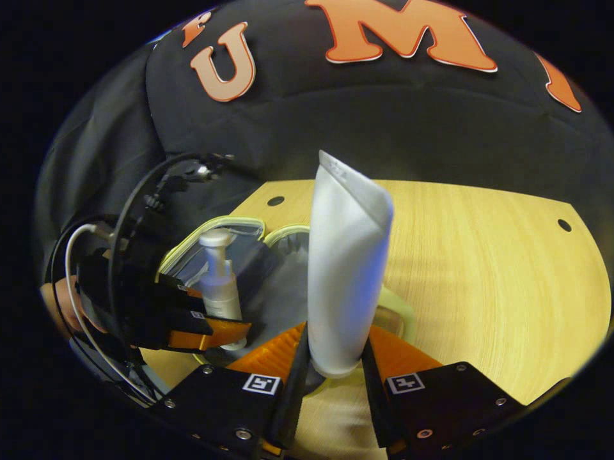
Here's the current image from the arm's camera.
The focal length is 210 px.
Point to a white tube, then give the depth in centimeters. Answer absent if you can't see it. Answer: (345, 255), 8cm
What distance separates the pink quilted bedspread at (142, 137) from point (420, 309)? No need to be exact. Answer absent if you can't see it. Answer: absent
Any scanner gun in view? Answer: nope
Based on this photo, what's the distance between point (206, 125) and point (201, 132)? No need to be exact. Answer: 4cm
